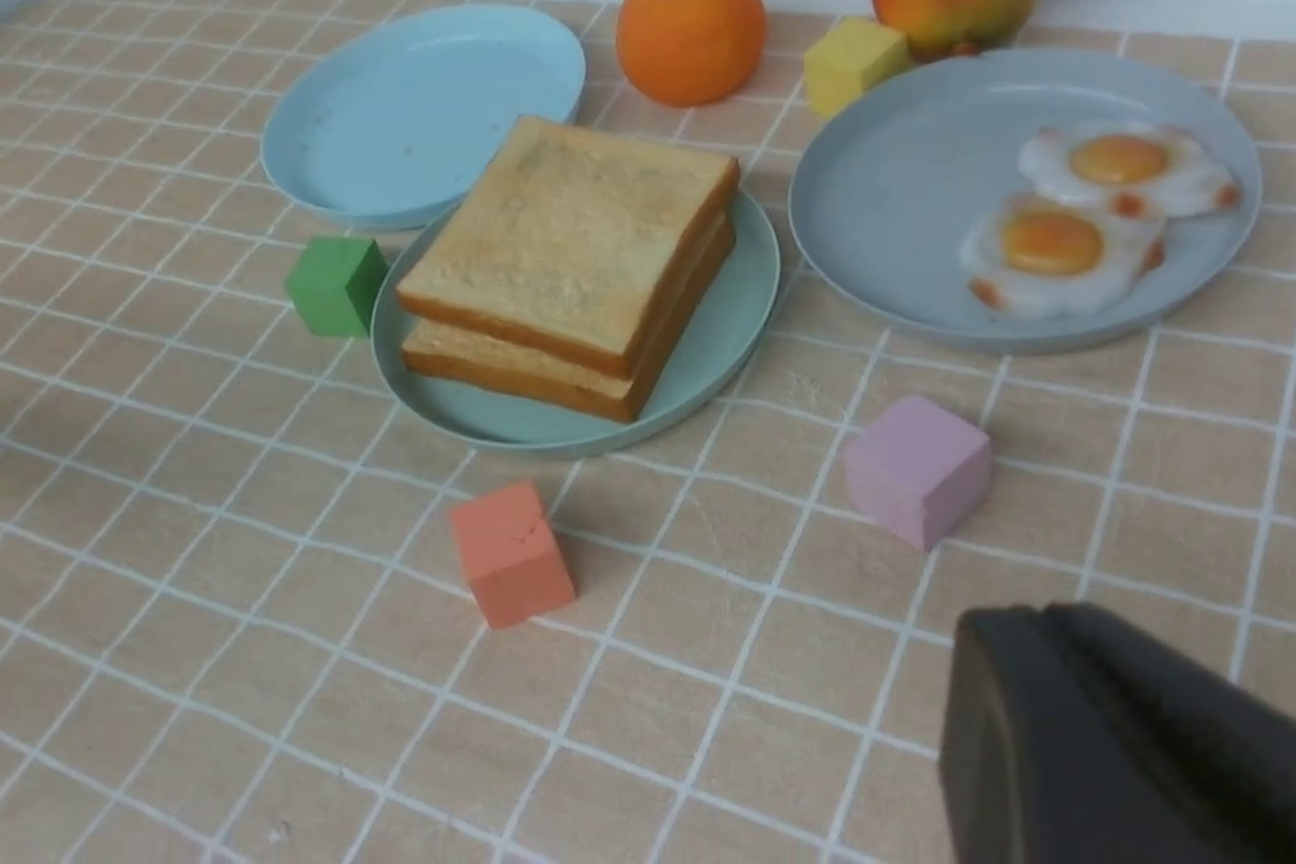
Input: The orange-red cube near (513, 553) stays where it is. Does the pink cube near (918, 469) need to be moved left or right to reach it?
Options: right | left
Output: left
Input: Does the orange-red cube near (513, 553) come in wider than 2.4 inches?
Options: Yes | No
Output: No
Input: Is the pink cube near (918, 469) skinnier than 4 inches?
Options: No | Yes
Output: Yes
